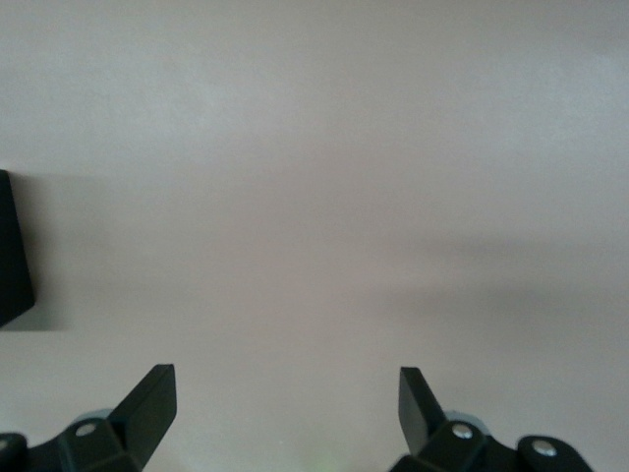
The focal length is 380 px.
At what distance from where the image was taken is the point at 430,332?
1.943ft

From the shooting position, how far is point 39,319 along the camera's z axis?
621 mm

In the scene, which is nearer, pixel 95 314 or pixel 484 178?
pixel 484 178

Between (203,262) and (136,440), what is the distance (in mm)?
481

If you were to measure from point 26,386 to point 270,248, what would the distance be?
1.644 feet

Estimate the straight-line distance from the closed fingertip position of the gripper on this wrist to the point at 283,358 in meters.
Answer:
0.472

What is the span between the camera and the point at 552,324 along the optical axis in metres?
0.580

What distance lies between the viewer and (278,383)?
624mm

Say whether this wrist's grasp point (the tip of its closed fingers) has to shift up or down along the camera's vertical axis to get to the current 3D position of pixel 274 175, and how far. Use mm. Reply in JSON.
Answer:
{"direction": "up", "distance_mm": 149}

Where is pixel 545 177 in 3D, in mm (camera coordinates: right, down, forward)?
(324, -85, 534)

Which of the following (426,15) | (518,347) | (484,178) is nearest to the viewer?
(426,15)

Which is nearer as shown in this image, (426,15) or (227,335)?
(426,15)

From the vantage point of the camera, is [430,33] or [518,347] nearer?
[430,33]

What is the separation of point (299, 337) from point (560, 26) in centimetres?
56.8

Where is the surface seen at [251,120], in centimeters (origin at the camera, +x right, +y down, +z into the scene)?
(-9.3, -16.5, 53.7)

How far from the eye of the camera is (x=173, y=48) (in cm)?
52.2

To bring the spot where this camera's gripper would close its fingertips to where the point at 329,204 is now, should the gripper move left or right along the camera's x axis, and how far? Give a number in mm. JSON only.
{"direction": "right", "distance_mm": 29}

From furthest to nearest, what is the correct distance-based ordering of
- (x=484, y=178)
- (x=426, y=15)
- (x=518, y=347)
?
(x=518, y=347), (x=484, y=178), (x=426, y=15)

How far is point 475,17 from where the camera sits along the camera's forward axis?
19.48 inches

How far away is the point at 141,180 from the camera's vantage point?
563mm

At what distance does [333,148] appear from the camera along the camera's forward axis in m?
0.540

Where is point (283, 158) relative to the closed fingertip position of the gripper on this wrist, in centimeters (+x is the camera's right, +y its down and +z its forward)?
(-3.7, -17.3, 38.2)

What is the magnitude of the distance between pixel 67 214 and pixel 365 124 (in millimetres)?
470

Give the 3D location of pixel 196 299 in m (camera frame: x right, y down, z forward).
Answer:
(-0.191, 0.098, 0.599)

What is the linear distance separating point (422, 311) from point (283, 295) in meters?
0.215

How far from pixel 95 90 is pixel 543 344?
76.9cm

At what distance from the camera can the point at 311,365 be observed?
61.5 centimetres
